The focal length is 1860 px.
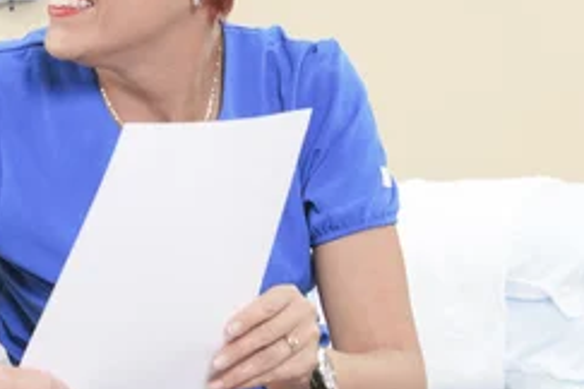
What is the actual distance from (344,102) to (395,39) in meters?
1.46

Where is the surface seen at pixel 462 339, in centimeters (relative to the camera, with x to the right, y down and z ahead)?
(25, 21, 275)

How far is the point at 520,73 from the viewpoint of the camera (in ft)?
10.9

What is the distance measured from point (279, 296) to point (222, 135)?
19cm

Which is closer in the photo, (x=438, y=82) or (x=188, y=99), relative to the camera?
(x=188, y=99)

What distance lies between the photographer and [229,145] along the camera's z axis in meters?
1.50

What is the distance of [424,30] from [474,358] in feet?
2.69

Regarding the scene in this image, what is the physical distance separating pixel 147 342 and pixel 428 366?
128 centimetres

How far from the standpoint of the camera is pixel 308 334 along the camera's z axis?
5.45 ft

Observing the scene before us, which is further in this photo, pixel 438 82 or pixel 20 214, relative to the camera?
pixel 438 82

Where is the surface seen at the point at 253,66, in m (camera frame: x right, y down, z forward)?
(-0.04, -0.14, 1.99)

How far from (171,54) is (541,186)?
3.62ft

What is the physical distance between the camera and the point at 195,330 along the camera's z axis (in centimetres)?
155

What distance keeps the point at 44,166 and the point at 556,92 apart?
5.21ft

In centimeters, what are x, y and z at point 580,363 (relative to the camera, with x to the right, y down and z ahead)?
(42, 25, 276)

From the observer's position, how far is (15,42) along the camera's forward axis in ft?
6.64

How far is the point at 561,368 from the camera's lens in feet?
9.05

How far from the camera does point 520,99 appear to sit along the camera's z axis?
3.33 metres

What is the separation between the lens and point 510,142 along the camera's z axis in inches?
132

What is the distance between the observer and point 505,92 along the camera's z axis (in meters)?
3.34
